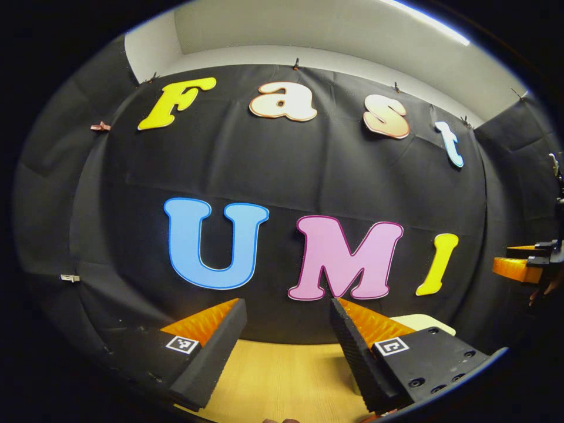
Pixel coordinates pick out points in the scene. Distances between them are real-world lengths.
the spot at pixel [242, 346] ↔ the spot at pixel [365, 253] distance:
60 centimetres
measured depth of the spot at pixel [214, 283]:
50 centimetres
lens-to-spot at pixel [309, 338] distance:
52 centimetres
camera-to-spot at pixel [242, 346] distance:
53 centimetres
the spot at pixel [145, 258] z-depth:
51 centimetres
